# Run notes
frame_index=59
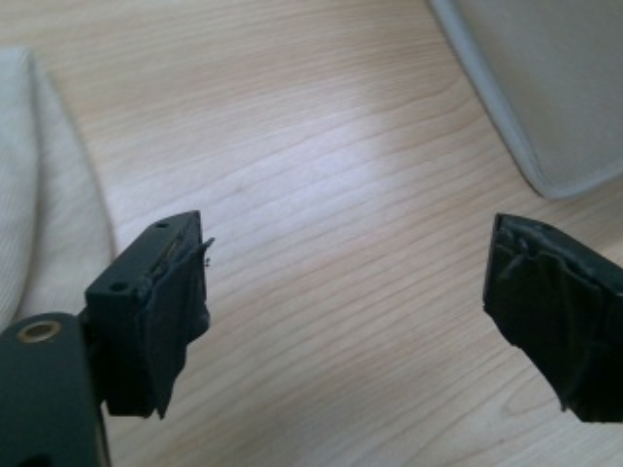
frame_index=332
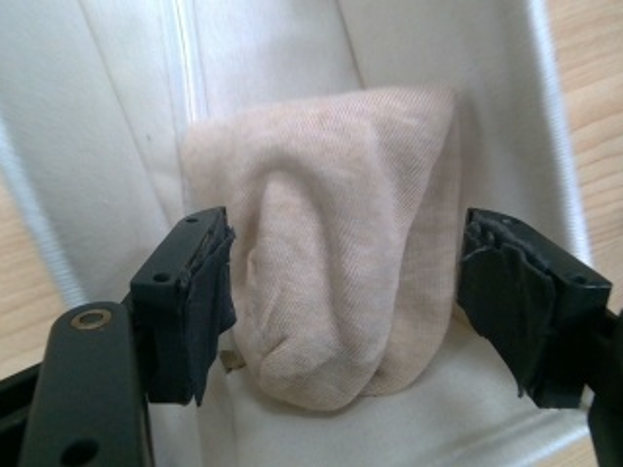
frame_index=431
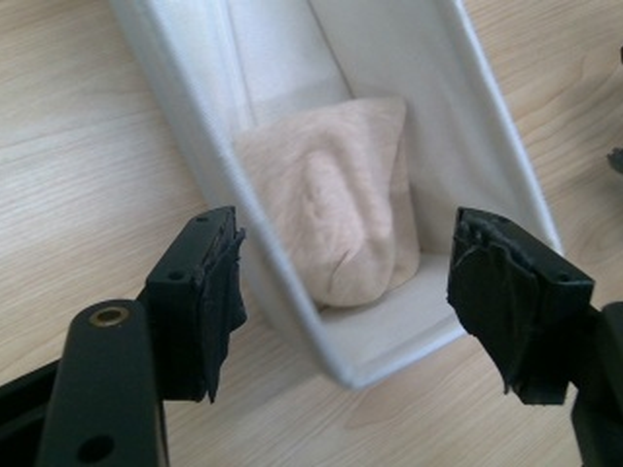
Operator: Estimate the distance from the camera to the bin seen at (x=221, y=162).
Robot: ~12.7 cm
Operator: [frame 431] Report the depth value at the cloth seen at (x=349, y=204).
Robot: ~19.4 cm
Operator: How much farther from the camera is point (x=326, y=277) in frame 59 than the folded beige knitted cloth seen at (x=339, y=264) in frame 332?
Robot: 3.1 cm
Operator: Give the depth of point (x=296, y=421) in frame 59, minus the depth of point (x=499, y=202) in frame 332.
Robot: 3.8 cm
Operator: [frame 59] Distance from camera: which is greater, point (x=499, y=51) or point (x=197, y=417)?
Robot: point (x=499, y=51)
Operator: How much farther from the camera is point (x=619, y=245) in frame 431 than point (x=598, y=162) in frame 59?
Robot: 16.6 cm
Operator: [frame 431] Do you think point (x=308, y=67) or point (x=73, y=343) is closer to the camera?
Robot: point (x=73, y=343)
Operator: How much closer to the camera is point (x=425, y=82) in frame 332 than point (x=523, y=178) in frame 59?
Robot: 5.0 cm
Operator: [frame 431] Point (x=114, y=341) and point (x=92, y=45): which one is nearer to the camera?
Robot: point (x=114, y=341)
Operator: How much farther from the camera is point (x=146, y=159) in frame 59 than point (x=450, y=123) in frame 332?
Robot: 2.7 cm
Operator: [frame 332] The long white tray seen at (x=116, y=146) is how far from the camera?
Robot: ~13.5 cm
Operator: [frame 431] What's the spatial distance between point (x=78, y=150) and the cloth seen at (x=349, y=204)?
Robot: ~13.4 cm
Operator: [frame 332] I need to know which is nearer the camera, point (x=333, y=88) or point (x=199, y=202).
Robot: point (x=199, y=202)
